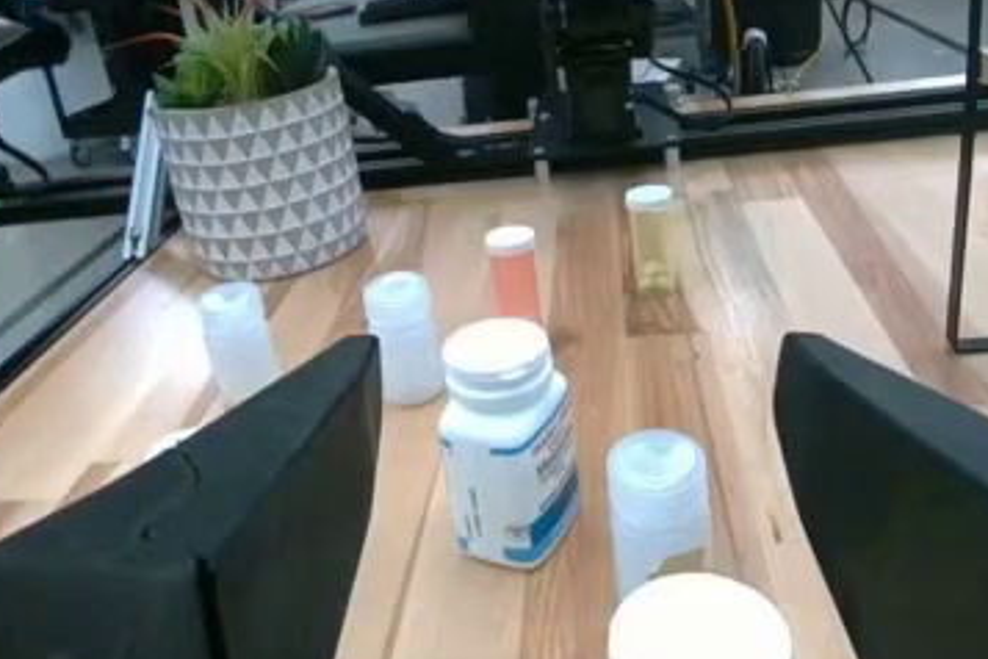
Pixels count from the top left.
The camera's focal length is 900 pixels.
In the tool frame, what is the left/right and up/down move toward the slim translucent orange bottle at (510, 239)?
8 millimetres to the left / 121 millimetres down
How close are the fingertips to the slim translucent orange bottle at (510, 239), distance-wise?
Roughly 370 millimetres
